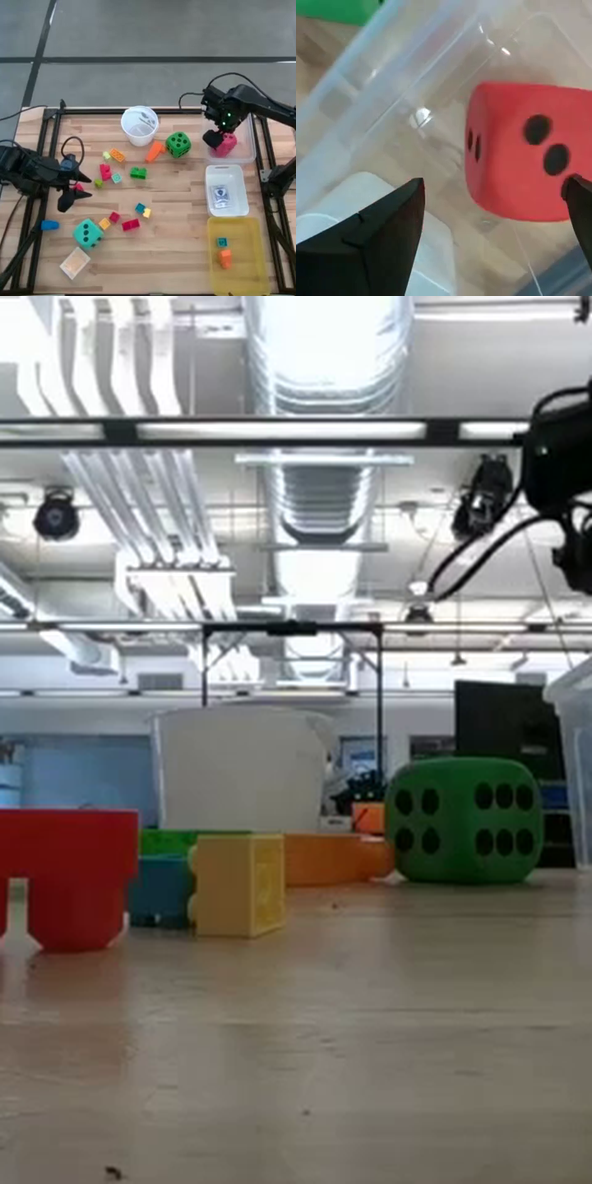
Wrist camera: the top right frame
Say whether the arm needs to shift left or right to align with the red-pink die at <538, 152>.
Should be right.

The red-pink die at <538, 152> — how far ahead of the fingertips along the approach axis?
The red-pink die at <538, 152> is 4.7cm ahead.

